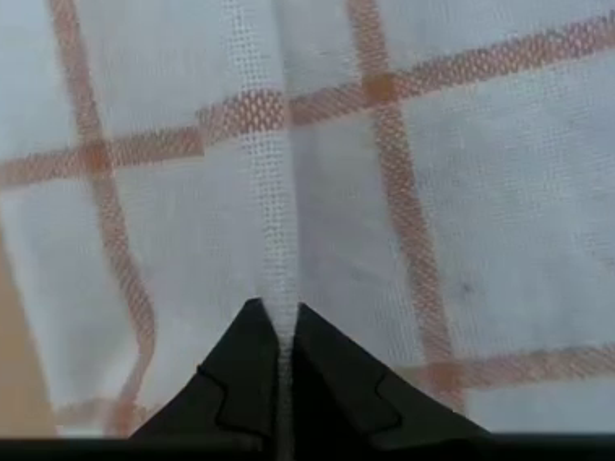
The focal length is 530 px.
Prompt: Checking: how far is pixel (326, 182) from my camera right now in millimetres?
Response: 127

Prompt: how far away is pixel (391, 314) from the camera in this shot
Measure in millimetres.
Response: 130

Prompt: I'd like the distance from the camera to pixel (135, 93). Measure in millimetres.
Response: 126

